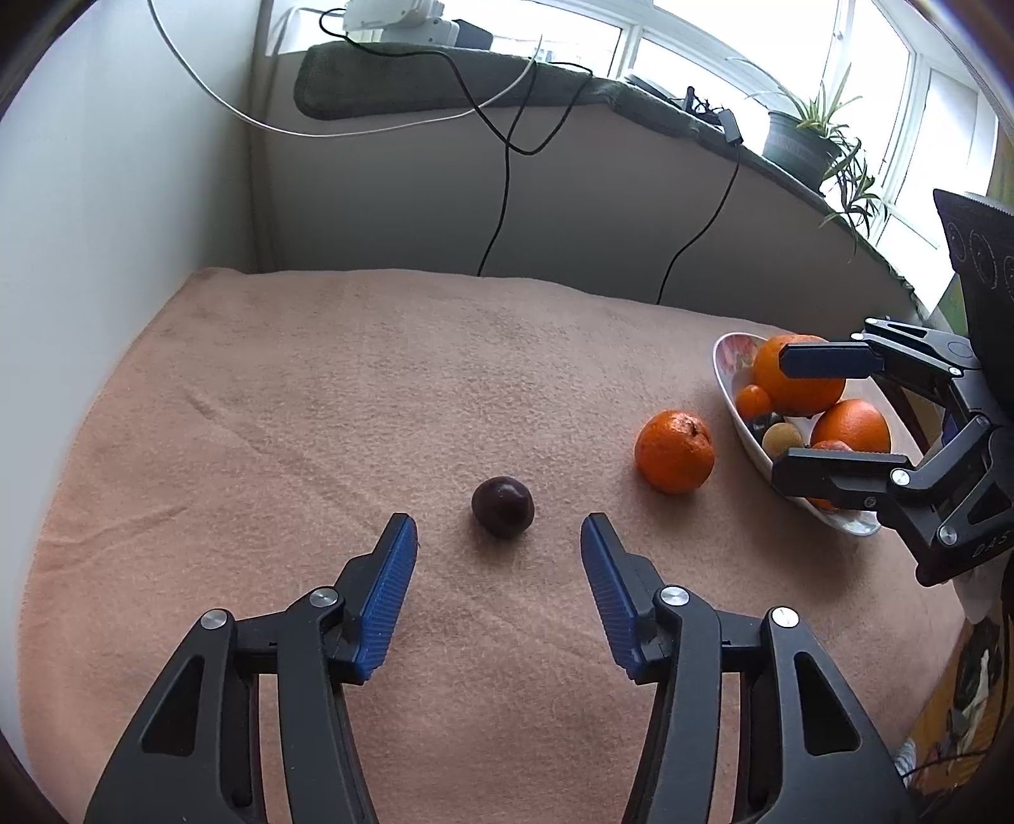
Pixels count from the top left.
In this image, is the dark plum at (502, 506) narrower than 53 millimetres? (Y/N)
Y

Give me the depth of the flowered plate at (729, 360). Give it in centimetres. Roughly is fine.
From the lens, the flowered plate at (729, 360) is about 24 centimetres away.

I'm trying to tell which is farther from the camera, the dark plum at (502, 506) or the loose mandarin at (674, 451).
Depth comparison of the dark plum at (502, 506) and the loose mandarin at (674, 451): the farther is the loose mandarin.

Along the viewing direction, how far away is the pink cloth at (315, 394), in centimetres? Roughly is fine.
Looking through the camera, the pink cloth at (315, 394) is about 18 centimetres away.

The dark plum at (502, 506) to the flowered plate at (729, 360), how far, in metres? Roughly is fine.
The straight-line distance between the dark plum at (502, 506) and the flowered plate at (729, 360) is 0.20 metres.

